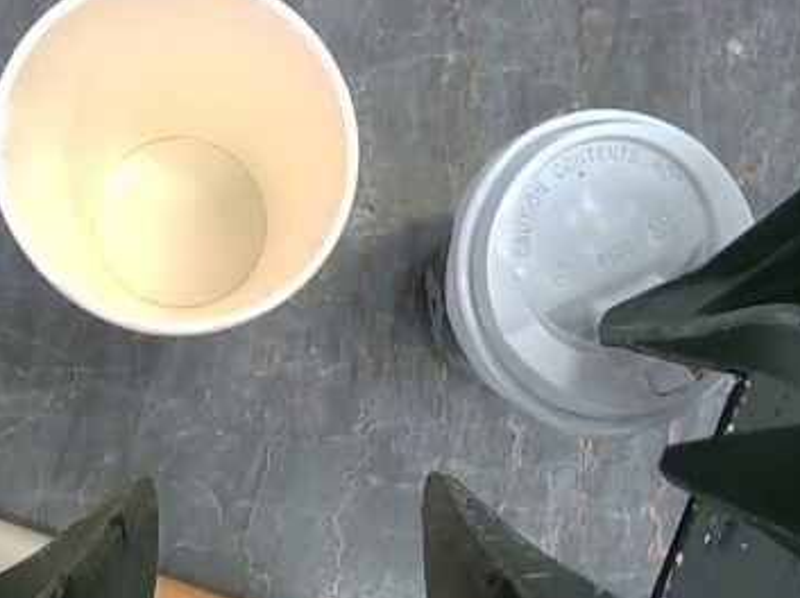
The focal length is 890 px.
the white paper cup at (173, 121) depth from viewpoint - 299 mm
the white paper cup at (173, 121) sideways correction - 40 mm to the left
